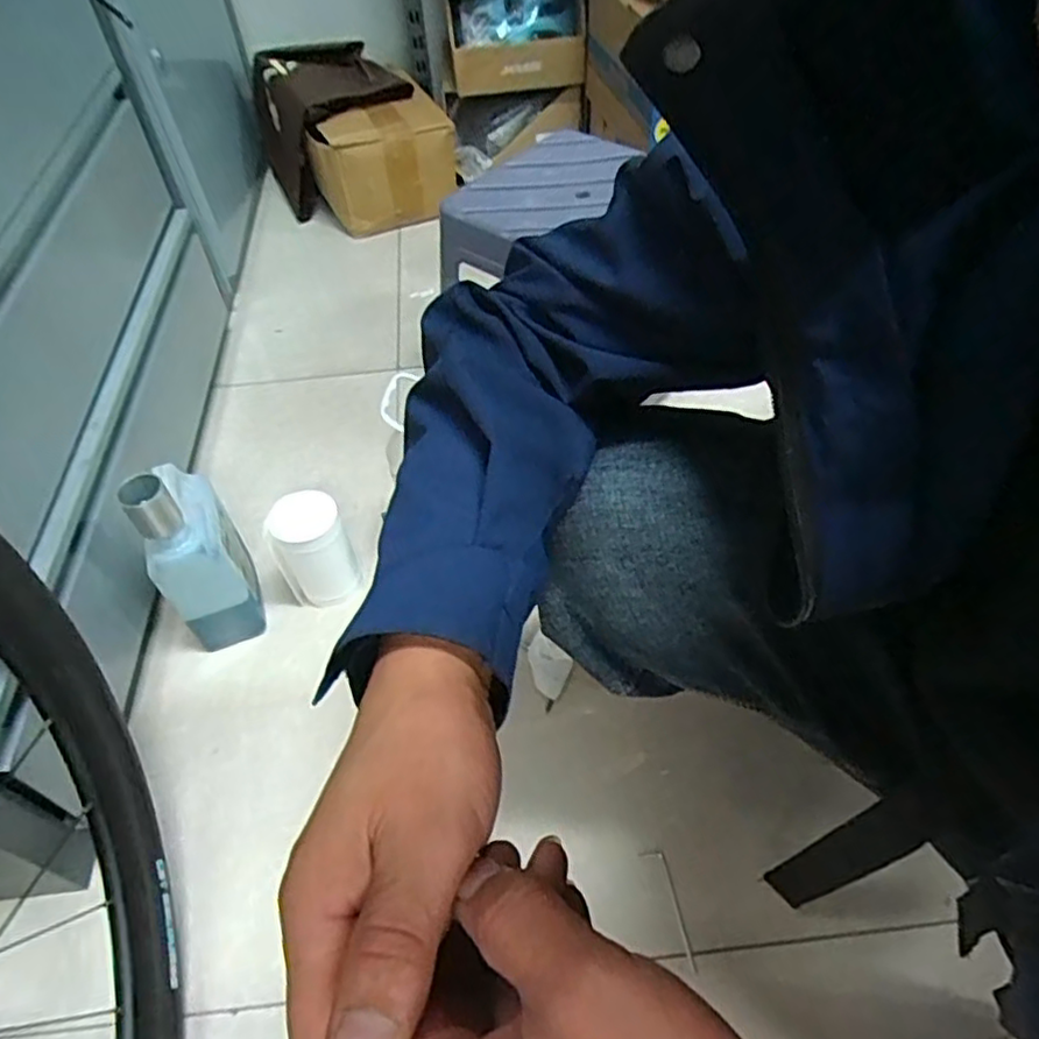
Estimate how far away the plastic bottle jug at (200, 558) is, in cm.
74.8
